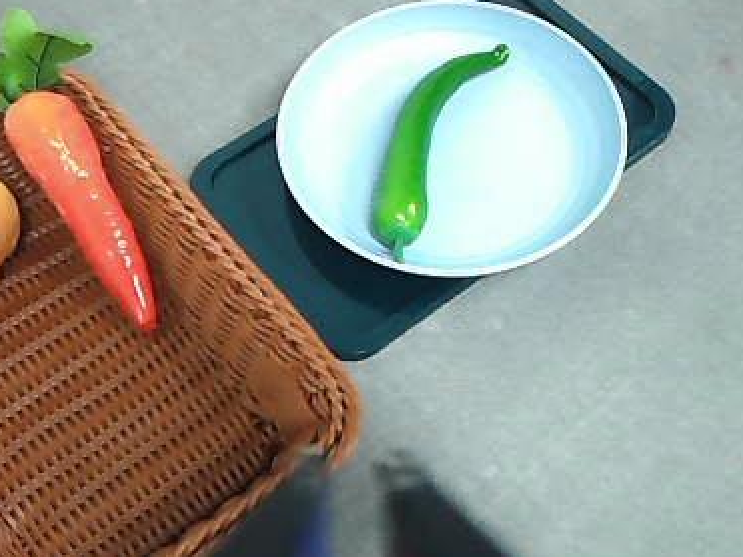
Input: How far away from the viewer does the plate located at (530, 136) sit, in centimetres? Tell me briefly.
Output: The camera is separated from the plate located at (530, 136) by 54.8 cm.
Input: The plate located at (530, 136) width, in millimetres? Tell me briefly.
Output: The width of the plate located at (530, 136) is 202 mm.
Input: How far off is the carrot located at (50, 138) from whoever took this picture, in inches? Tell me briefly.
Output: The distance from the camera to the carrot located at (50, 138) is 18.5 in.
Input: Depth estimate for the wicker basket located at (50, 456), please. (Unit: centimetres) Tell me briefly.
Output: The range from the camera to the wicker basket located at (50, 456) is 44.9 cm.
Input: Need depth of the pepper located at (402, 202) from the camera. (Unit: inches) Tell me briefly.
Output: Relative to the camera, the pepper located at (402, 202) sits at a depth of 19.3 in.
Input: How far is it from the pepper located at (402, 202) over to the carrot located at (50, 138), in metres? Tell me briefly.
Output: Going straight from the pepper located at (402, 202) to the carrot located at (50, 138) covers 0.187 m.
